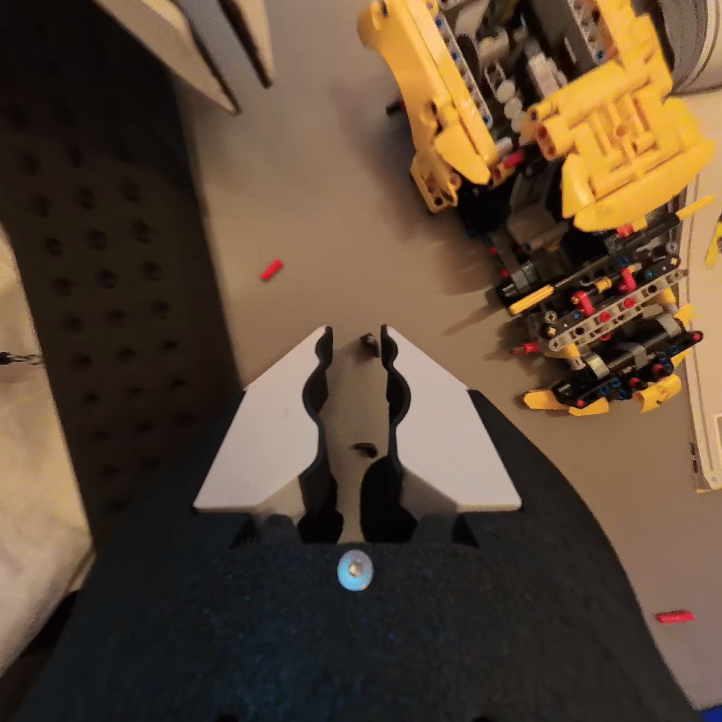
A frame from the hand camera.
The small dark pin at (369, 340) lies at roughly 0.188 metres from the camera.
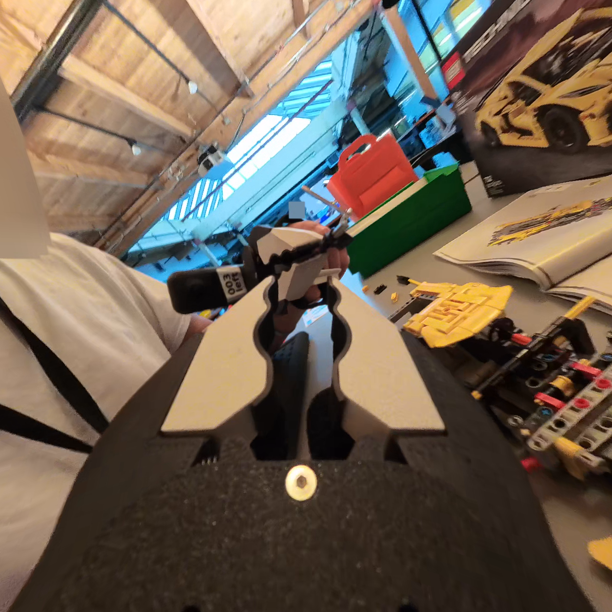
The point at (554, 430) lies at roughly 0.133 metres from the camera.
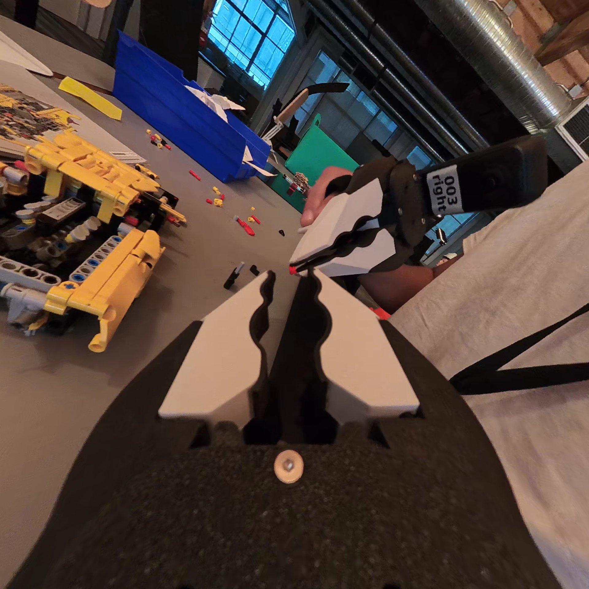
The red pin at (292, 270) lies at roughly 0.162 metres from the camera.
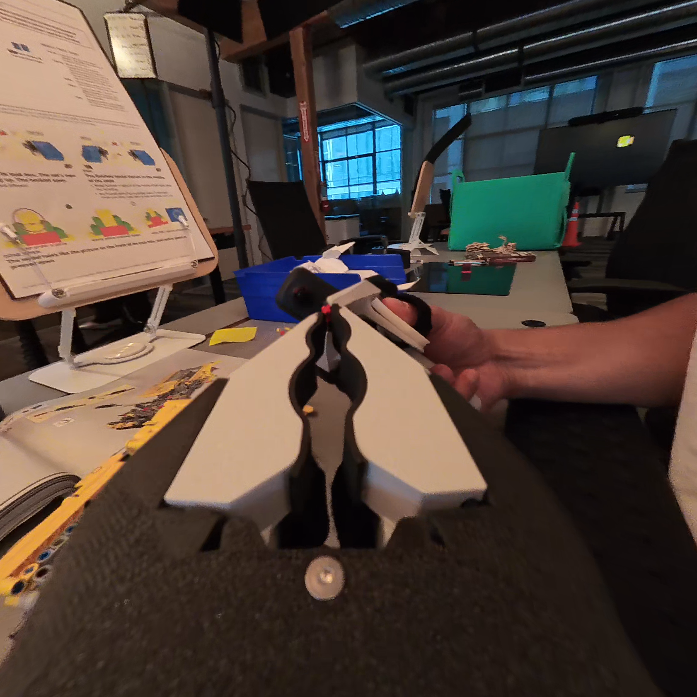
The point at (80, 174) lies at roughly 0.434 metres from the camera.
